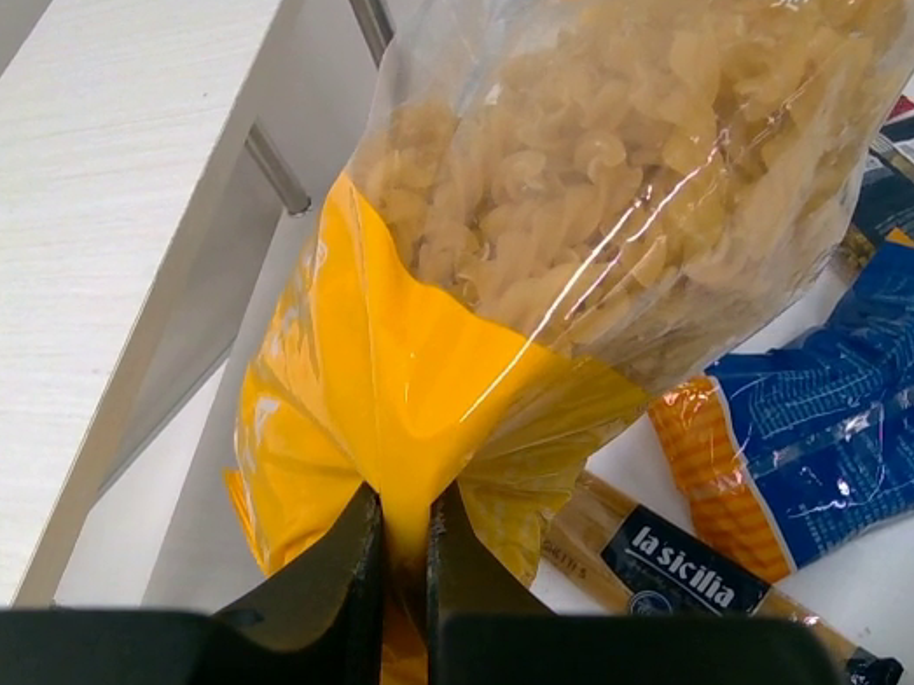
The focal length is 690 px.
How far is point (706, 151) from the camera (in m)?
0.111
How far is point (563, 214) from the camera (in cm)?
11.6
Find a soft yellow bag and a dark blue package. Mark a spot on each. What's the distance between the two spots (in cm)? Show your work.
Soft yellow bag: at (596, 184), depth: about 11.5 cm
Dark blue package: at (806, 442), depth: about 46.7 cm
Difference in the image plane: about 23.3 cm
Depth difference = 46.7 - 11.5 = 35.2 cm
Straight-line distance = sqrt(difference in the image plane^2 + depth difference^2) = sqrt(23.3^2 + 35.2^2) = 42.2 cm
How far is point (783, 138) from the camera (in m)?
0.111
